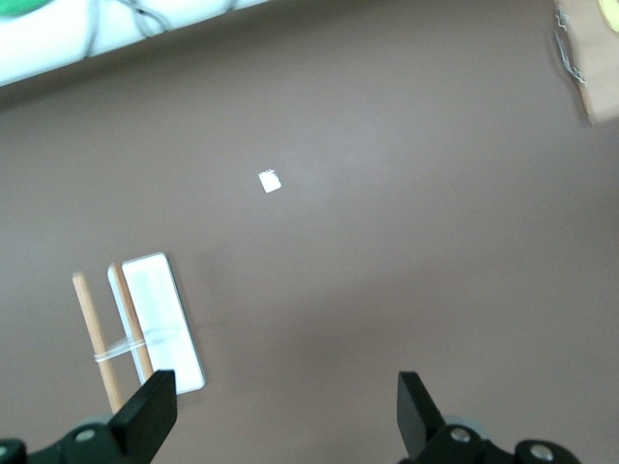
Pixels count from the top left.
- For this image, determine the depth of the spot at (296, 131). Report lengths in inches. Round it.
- 24 inches
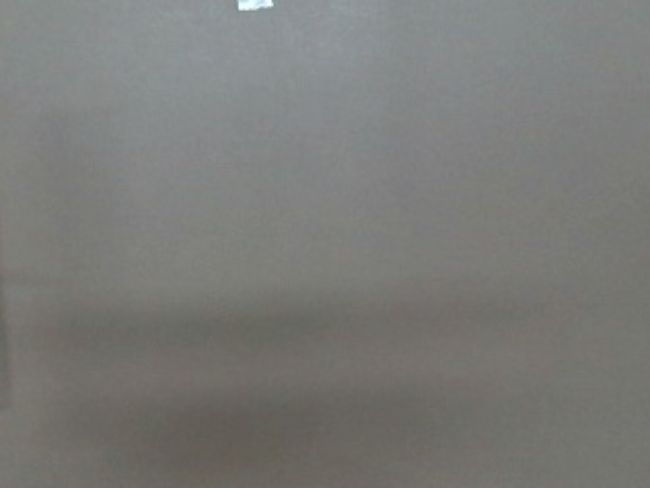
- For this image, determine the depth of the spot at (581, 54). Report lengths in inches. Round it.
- 23 inches
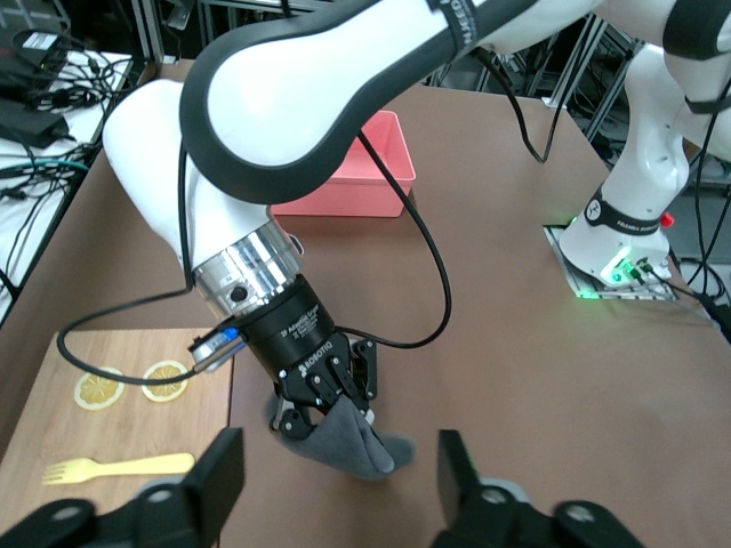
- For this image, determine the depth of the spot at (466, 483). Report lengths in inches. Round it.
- 5 inches
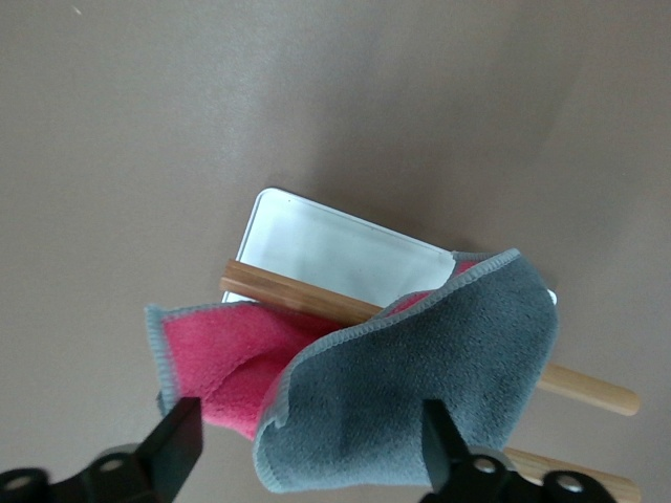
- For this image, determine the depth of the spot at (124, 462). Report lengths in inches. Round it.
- 4 inches
